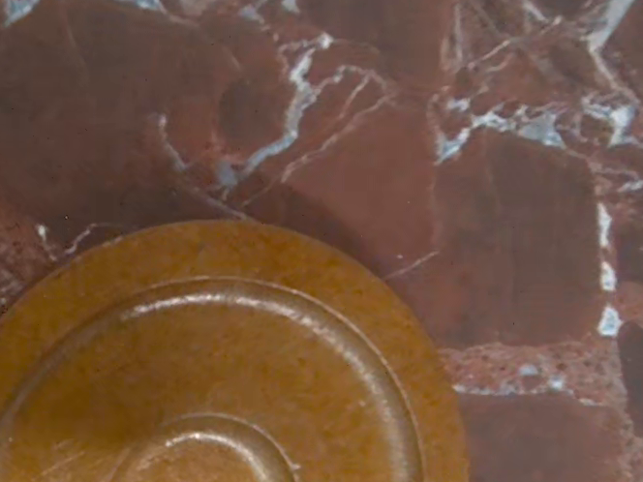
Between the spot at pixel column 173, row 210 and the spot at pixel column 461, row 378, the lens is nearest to the spot at pixel column 173, row 210.
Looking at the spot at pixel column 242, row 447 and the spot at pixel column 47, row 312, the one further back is the spot at pixel column 242, row 447.
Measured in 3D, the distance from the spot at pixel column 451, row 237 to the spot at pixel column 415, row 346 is 27 millimetres.
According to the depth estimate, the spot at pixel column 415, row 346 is 138 millimetres from the camera.
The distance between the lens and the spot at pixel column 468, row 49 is 155 millimetres.
